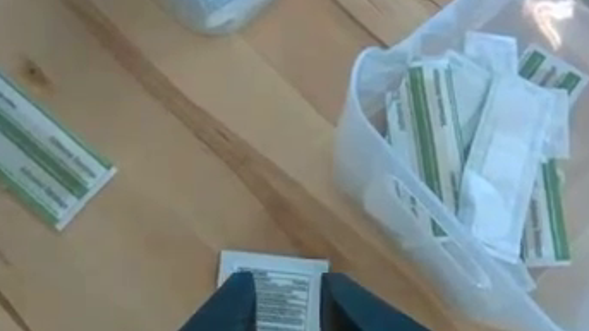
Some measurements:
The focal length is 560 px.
(1) In terms of the image's left and right, which way does the white strip packet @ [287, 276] go to reach the greenish strip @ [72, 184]? Return JSON.
Solution: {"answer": "left"}
(2) If the robot picked up the greenish strip and carried it over to the white strip packet, would it move up or down in the image? Return JSON.
Solution: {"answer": "down"}
